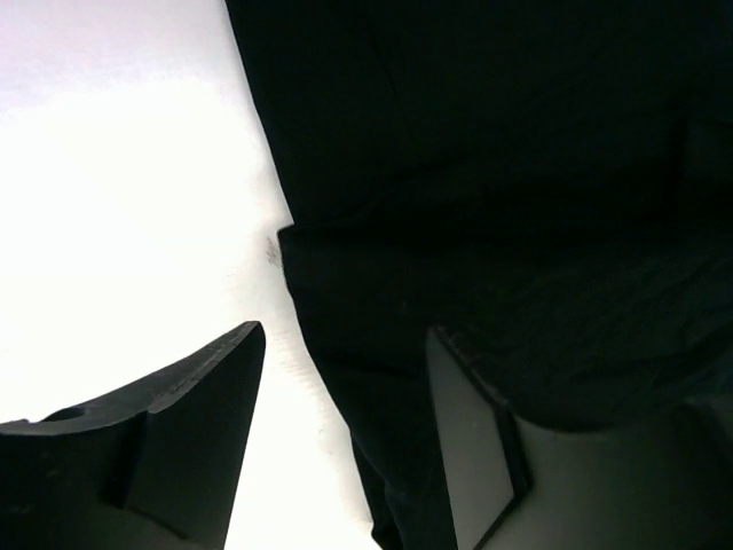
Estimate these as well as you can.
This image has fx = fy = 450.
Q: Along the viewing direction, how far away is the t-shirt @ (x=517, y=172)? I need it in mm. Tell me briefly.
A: About 225 millimetres from the camera.
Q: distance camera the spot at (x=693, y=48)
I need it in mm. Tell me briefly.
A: It's 227 millimetres away.
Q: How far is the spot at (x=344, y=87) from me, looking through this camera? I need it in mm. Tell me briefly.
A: Roughly 196 millimetres.
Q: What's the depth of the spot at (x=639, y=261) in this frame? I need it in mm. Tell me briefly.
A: About 255 millimetres.
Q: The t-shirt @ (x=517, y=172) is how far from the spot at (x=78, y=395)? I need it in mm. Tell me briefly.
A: I get 244 millimetres.
